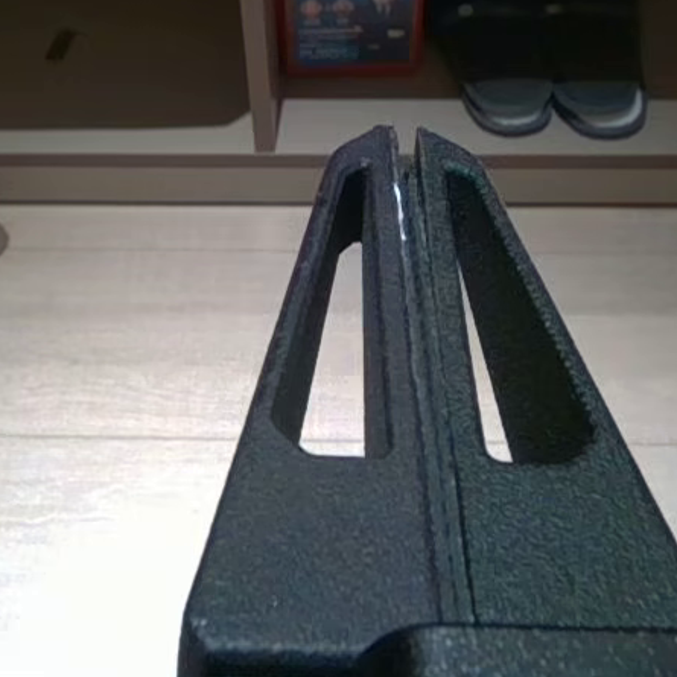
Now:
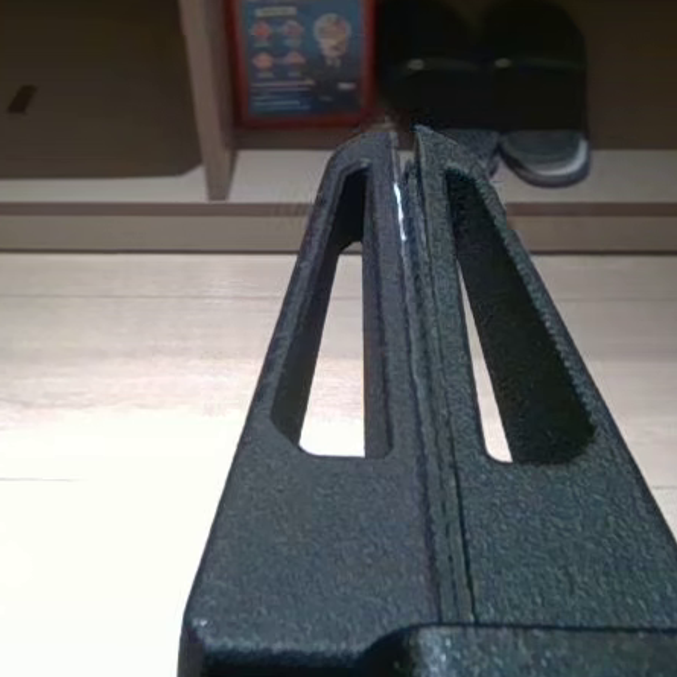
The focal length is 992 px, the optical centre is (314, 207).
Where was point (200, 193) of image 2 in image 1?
[246, 144]
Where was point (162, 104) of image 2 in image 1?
[201, 51]
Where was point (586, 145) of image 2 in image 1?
[641, 95]
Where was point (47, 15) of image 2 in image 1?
out of view
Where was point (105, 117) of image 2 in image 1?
[144, 65]
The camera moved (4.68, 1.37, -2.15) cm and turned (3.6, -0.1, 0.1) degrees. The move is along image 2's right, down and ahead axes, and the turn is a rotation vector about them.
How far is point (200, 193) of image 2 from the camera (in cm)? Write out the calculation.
Same point in image 1: (246, 144)
Lens distortion: small
Without the rotation = (246, 144) rotated by (-3.6, 0.1, -0.1) degrees = (248, 207)
Shift in x = 248 - 200 = 48 px
Pixels from centre = 248 - 314 = -66 px
Depth = (focal length · move right - pixels from centre · move ahead) / shift = (992 · 4.68 - (-66) · (-2.15)) / 48 = (4642.56 - 141.9) / 48 = 4500.66 / 48 = 93.8 cm
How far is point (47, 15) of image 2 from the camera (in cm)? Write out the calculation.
Same point in image 1: out of view, so can't triangulate
Depth by eye ≈ 114.3 cm
